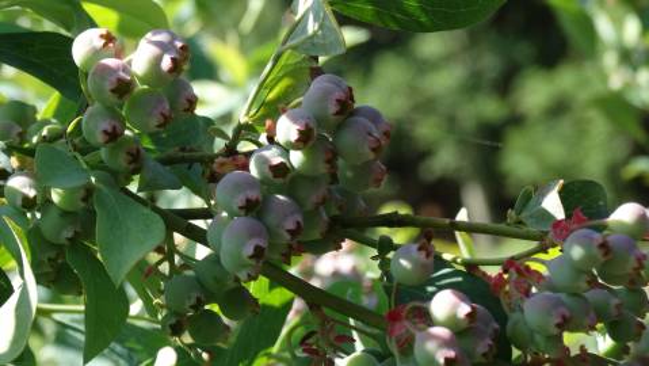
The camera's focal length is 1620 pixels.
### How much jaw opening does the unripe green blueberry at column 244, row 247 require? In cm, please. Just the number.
1.3

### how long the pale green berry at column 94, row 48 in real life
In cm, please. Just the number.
1.0

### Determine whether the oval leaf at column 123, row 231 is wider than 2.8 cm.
No

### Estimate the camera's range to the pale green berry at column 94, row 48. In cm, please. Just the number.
35.2

